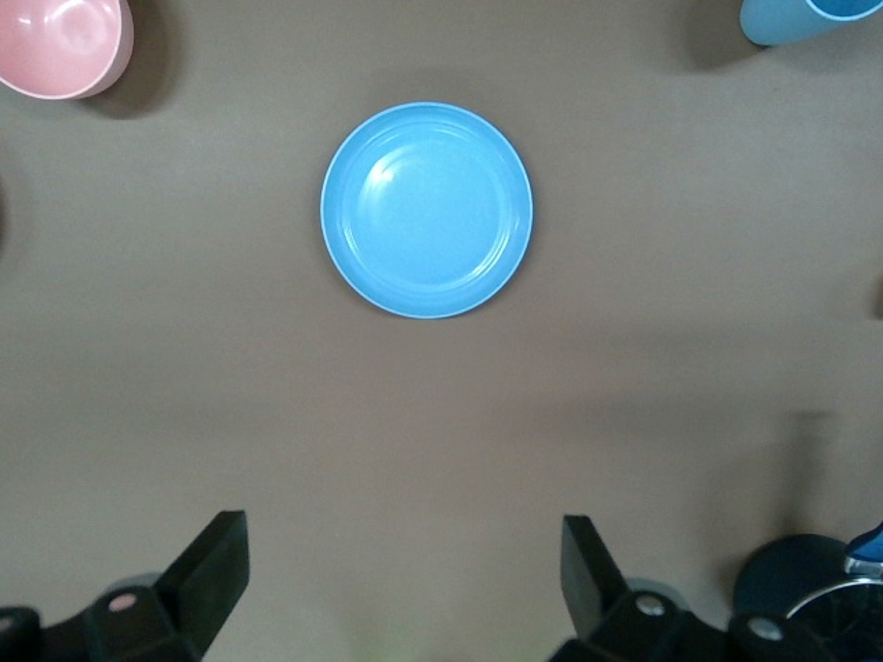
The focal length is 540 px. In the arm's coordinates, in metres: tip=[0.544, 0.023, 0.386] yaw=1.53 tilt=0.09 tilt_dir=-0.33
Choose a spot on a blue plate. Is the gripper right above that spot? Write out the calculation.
Blue plate: pixel (428, 206)
Spot straight below the gripper: (439, 317)
Error right in the picture ~ -0.010 m
Error up in the picture ~ 0.110 m
Picture right, in the arm's axes = (cos(yaw), sin(yaw)) = (cos(1.53), sin(1.53)) = (0.041, 0.999)
Picture up, in the arm's axes = (-sin(yaw), cos(yaw)) = (-0.999, 0.041)
Move = error right * picture right + error up * picture up = -0.010 * (0.041, 0.999) + 0.110 * (-0.999, 0.041) = (-0.110, -0.005) m
Target = tip + move = (0.544, 0.023) + (-0.110, -0.005) = (0.434, 0.018) m
Distance to move = sqrt((-0.110)**2 + (-0.005)**2) = 0.110 m
Lined up (within 0.02 m)? 0.110 >= 0.02, so no
